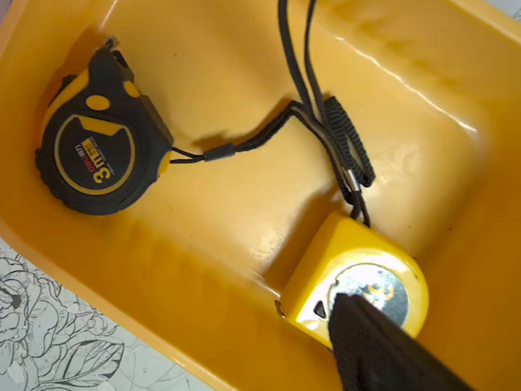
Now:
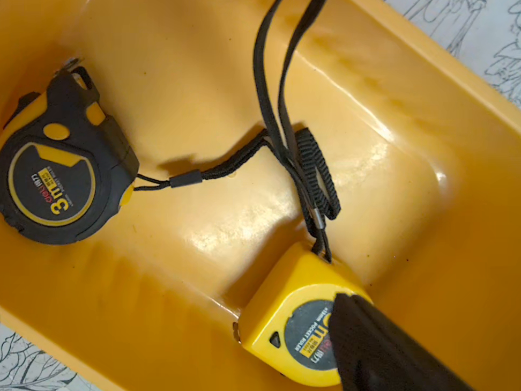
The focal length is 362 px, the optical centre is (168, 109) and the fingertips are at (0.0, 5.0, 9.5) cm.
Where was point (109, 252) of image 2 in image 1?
[148, 230]
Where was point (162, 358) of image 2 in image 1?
[206, 329]
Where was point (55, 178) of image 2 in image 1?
[97, 148]
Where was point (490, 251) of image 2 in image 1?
out of view
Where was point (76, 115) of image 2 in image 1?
[115, 87]
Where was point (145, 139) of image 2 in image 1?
[178, 118]
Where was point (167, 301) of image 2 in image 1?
[207, 280]
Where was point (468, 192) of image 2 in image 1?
[504, 149]
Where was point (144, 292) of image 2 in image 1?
[184, 269]
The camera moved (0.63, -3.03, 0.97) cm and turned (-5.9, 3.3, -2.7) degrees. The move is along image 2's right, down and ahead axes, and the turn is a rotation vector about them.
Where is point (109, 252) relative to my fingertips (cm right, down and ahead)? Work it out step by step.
Match in image 1: (148, 230)
Lens distortion: small
Corrected for the turn = (148, 230) rotated by (5.9, -3.3, 2.7) degrees = (123, 189)
Disparity in y = 189 − 252 = -63 px
Pixels from centre = 189 − 109 = 80 px
Depth = (focal length × move down − pixels from centre × move ahead) ÷ disparity = (362 × (-3.03) − 80 × 0.97) ÷ (-63) = (-1096.86 − 77.6) ÷ (-63) = -1174.46 ÷ (-63) = 18.6 cm
Right of the camera ≈ -3.0 cm
Down from the camera ≈ 7.0 cm
Offset = (right, down, depth) − fingertips = (-3.0, 7.0, 18.6) − (0.0, 5.0, 9.5) = (-3.0, 2.0, 9.1) cm
Between the fingers? no
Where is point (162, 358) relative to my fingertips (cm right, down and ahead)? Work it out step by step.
Match in image 1: (206, 329)
Lens distortion: small
Corrected for the turn = (206, 329) rotated by (5.9, -3.3, 2.7) degrees = (175, 281)
Disparity in y = 281 − 358 = -77 px
Pixels from centre = 281 − 109 = 172 px
Depth = (focal length × move down − pixels from centre × move ahead) ÷ disparity = (362 × (-3.03) − 172 × 0.97) ÷ (-77) = (-1096.86 − 166.84) ÷ (-77) = -1263.7 ÷ (-77) = 16.4 cm
Right of the camera ≈ -0.3 cm
Down from the camera ≈ 10.6 cm
Offset = (right, down, depth) − fingertips = (-0.3, 10.6, 16.4) − (0.0, 5.0, 9.5) = (-0.3, 5.6, 6.9) cm
Between the fingers? no
